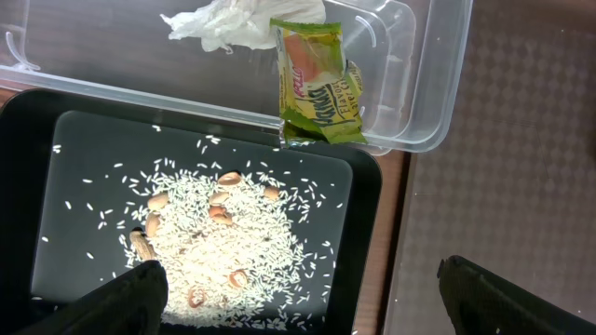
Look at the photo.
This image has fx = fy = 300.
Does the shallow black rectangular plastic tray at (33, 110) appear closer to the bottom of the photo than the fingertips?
no
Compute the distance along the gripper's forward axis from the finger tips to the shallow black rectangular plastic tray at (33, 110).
13.4 centimetres
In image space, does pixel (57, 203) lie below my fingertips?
no
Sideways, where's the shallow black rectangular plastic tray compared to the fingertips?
left by 18.6 centimetres
